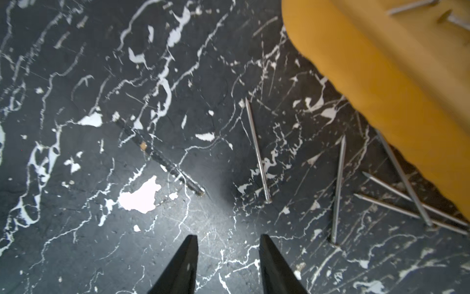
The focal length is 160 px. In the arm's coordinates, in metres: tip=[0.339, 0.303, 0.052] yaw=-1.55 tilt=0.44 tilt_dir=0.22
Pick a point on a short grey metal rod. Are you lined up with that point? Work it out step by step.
Short grey metal rod: pixel (247, 102)
Going straight down, the gripper lands at: (233, 214)
Offset right in the image ≈ 0.009 m
Offset up in the image ≈ 0.082 m
Image right, in the arm's axes = (cos(yaw), sin(yaw)) = (cos(-1.55), sin(-1.55)) = (0.021, -1.000)
Image up, in the arm's axes = (-sin(yaw), cos(yaw)) = (1.000, 0.021)
Move = offset right × image right + offset up × image up = 0.009 × (0.021, -1.000) + 0.082 × (1.000, 0.021) = (0.082, -0.007) m
Target = tip + move = (0.339, 0.303) + (0.082, -0.007) = (0.421, 0.296) m
Distance to move = √(0.082² + (-0.007)²) = 0.082 m
Lined up (within 0.02 m)? 0.082 ≥ 0.02, so no
